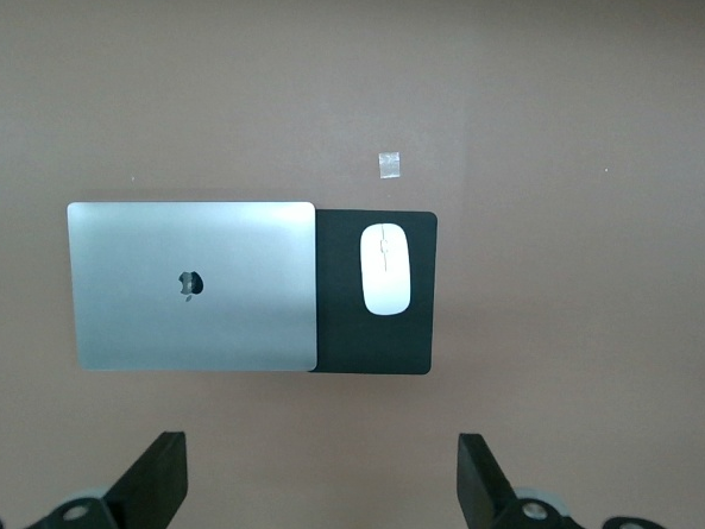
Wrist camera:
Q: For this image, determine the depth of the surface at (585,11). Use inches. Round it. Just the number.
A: 21
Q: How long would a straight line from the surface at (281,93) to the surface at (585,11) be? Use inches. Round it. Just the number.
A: 14
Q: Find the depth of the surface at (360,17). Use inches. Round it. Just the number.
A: 21
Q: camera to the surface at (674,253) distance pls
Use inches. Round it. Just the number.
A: 22
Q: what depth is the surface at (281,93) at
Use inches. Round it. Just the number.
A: 22
